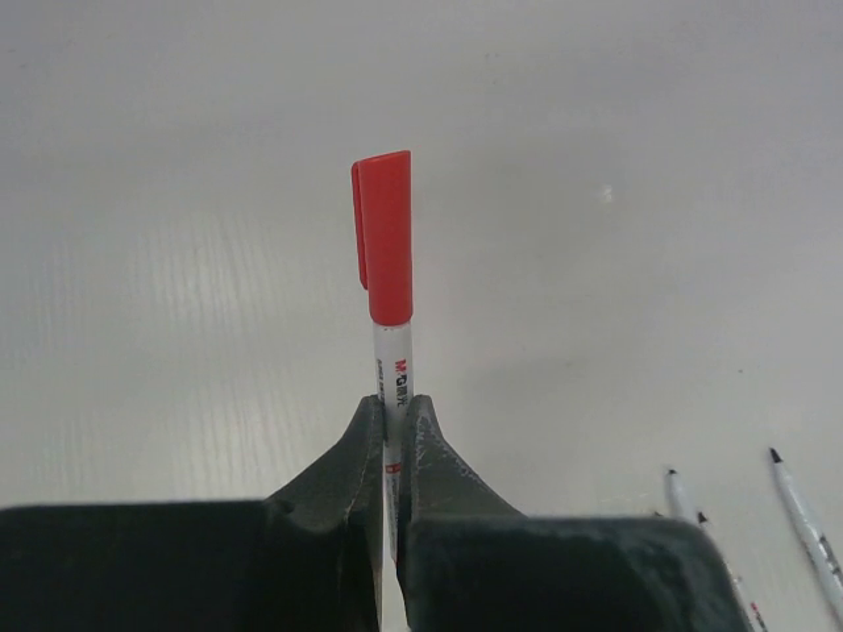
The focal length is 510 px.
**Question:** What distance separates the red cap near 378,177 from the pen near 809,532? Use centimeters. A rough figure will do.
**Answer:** 27 centimeters.

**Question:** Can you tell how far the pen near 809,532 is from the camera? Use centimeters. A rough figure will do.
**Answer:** 24 centimeters.

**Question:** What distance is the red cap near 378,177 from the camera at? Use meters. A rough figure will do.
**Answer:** 0.11 meters.

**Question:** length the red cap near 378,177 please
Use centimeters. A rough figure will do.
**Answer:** 4 centimeters.

